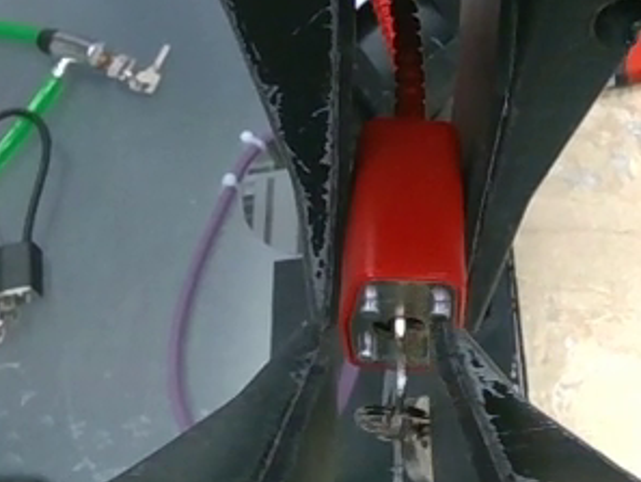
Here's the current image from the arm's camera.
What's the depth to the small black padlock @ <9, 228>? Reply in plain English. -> The depth is 0.593 m.
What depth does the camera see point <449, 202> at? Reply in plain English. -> It's roughly 0.147 m from the lens.
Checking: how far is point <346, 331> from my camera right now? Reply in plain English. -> Roughly 0.146 m.
